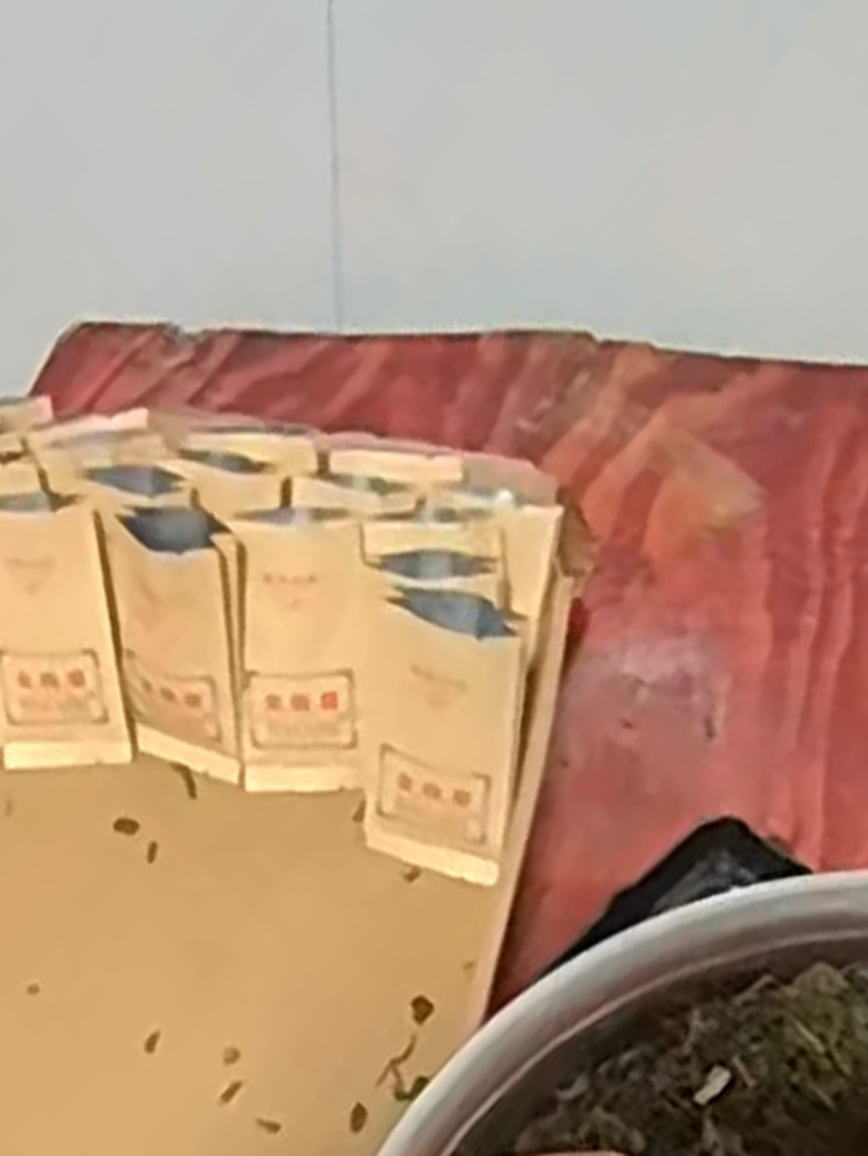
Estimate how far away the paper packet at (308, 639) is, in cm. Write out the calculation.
Edges: (300, 518), (310, 793)
Physical span ≈ 10.2 cm
Apparent span = sqrt((310 - 300)^2 + (793 - 518)^2) = 275 px
Focal length ≈ 1490 px
Distance from the camera = focal length * physical span / apparent span = 1490 * 10.2 / 275 = 55.3 cm
